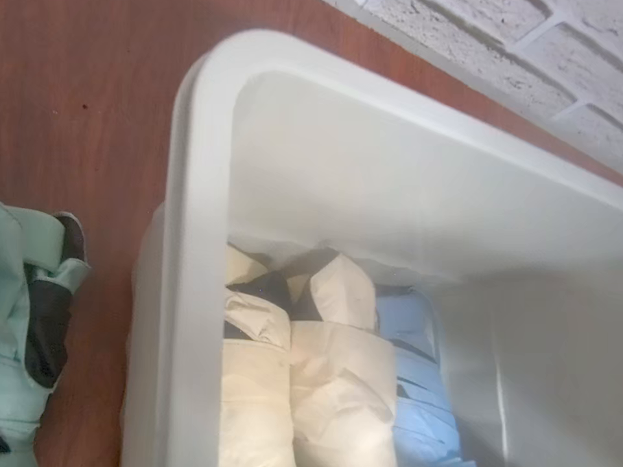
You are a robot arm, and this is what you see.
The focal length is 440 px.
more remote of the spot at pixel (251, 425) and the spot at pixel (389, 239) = the spot at pixel (389, 239)
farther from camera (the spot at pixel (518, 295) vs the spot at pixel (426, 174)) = the spot at pixel (518, 295)
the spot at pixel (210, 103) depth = 0.11 m
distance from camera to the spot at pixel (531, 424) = 0.30 m
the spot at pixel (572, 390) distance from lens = 0.29 m
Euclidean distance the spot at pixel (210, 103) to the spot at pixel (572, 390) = 0.28 m
